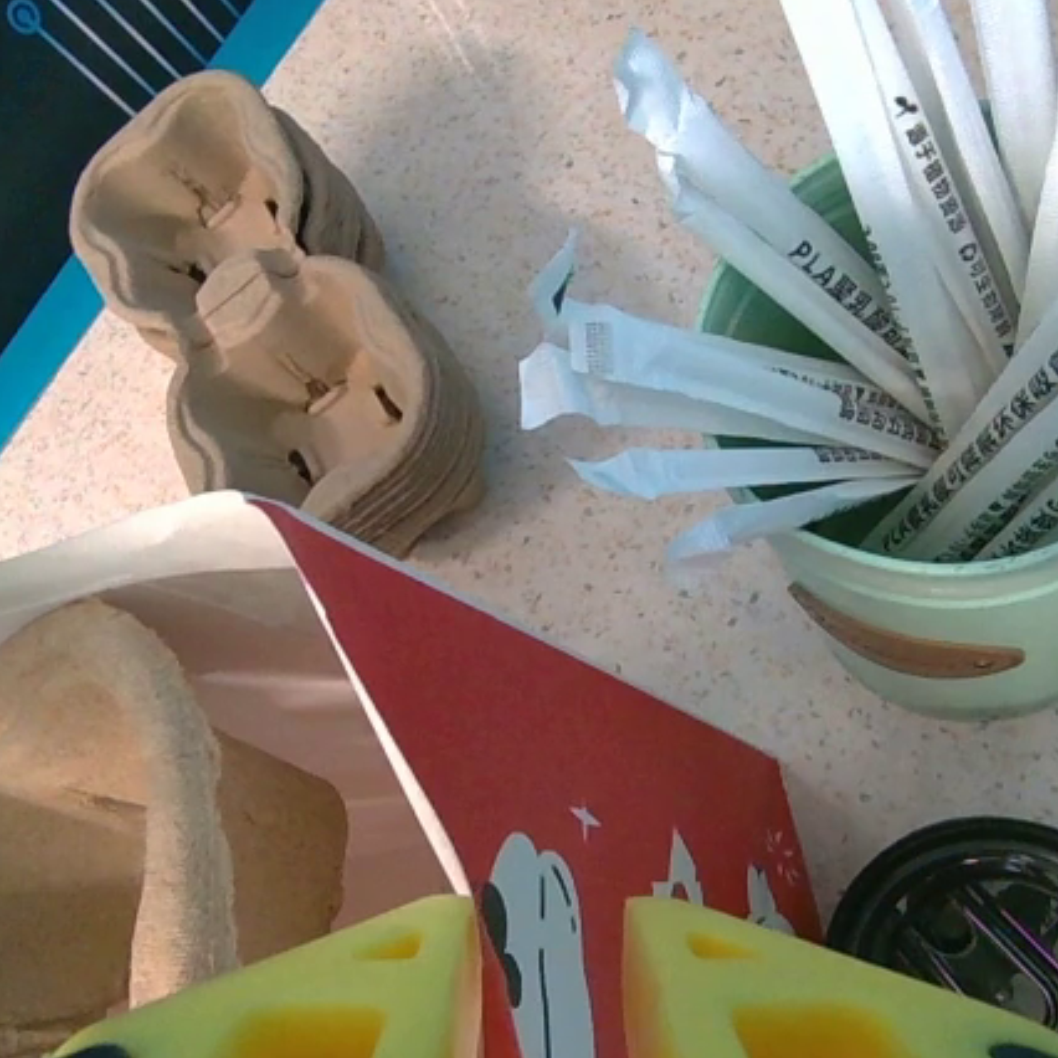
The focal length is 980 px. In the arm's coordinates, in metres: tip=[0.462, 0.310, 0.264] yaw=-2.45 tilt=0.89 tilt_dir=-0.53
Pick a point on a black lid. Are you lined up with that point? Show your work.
Black lid: at (1007, 912)
Where the gripper would land if lowered straight down: (858, 943)
Offset right in the picture ~ 0.043 m
Offset up in the picture ~ 0.007 m
Picture right, in the arm's axes = (cos(yaw), sin(yaw)) = (cos(-2.45), sin(-2.45)) = (-0.770, -0.638)
Picture up, in the arm's axes = (-sin(yaw), cos(yaw)) = (0.638, -0.770)
Move = offset right * picture right + offset up * picture up = 0.043 * (-0.770, -0.638) + 0.007 * (0.638, -0.770) = (-0.029, -0.033) m
Target = tip + move = (0.462, 0.310) + (-0.029, -0.033) = (0.433, 0.277) m
Length of the move = sqrt((-0.029)**2 + (-0.033)**2) = 0.044 m
Lined up (within 0.02 m)? 0.044 >= 0.02, so no
